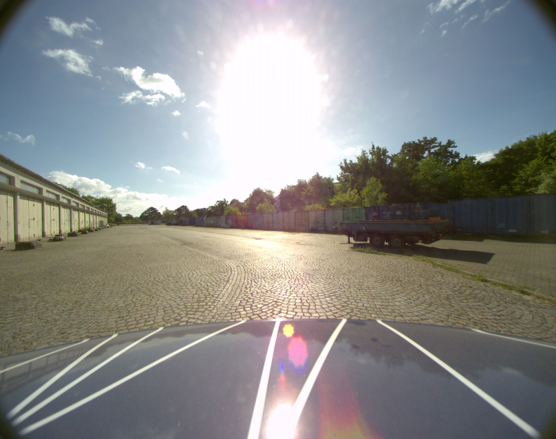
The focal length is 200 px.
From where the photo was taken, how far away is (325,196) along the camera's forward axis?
152ft

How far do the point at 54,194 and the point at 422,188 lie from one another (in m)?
53.0

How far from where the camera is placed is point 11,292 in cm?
454

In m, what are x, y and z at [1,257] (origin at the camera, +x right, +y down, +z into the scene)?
(-12.90, 1.69, 9.08)

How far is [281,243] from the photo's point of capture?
14633 mm

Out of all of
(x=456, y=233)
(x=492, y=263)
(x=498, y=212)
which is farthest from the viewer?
(x=456, y=233)

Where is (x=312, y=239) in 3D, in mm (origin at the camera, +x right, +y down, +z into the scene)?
(2783, 1479, 16460)

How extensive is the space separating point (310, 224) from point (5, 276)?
862 inches

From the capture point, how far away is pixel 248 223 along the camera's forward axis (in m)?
35.9

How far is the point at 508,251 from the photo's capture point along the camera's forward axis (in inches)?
347

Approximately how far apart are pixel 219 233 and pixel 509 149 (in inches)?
2555

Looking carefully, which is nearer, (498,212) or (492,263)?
(492,263)

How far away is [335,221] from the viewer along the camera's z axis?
21245mm

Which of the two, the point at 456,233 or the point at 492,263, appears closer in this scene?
the point at 492,263

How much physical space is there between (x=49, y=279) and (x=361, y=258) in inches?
409

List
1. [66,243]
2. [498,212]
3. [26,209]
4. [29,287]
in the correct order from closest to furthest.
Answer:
[29,287] → [498,212] → [66,243] → [26,209]

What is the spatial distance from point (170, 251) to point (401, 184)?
35.7 meters

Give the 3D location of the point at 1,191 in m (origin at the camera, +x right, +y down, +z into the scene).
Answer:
(-18.30, -2.01, 12.89)

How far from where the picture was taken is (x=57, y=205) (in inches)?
899

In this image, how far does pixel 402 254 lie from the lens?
8917 mm

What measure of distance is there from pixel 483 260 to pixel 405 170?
111ft

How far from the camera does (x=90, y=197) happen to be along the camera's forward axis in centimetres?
7776

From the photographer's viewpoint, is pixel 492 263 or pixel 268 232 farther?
pixel 268 232
